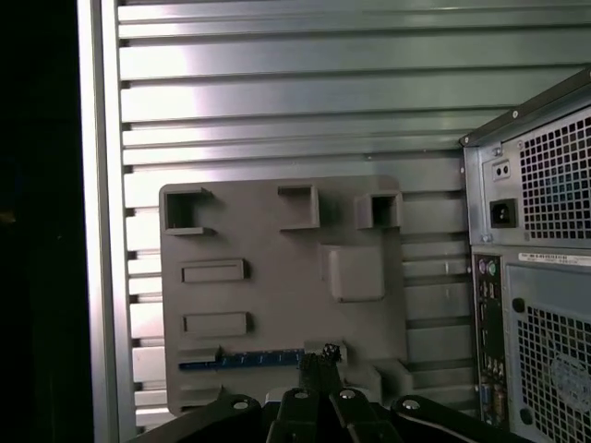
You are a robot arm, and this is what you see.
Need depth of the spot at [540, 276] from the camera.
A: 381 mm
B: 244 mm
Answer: B
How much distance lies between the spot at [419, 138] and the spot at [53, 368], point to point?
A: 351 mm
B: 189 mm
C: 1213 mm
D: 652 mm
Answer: C
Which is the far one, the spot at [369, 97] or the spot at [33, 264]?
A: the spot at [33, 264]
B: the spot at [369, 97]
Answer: A
